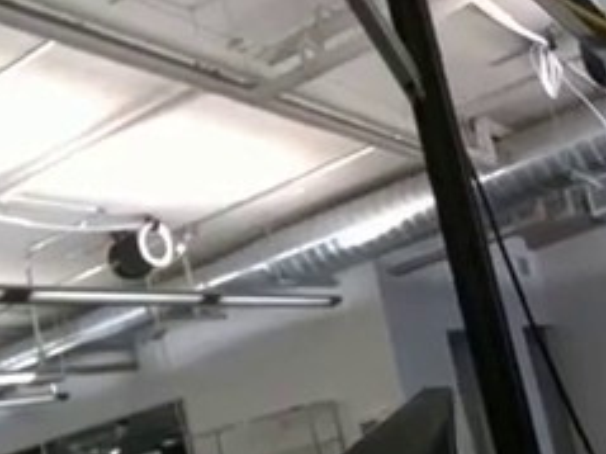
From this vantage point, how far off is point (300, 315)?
~6.22 meters.
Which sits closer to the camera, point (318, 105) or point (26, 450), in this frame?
Point (318, 105).
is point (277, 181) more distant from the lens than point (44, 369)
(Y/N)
N.
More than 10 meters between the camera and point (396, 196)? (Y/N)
N.
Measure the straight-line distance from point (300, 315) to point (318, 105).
~2.35 meters.
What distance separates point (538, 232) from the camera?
~6.03 meters.
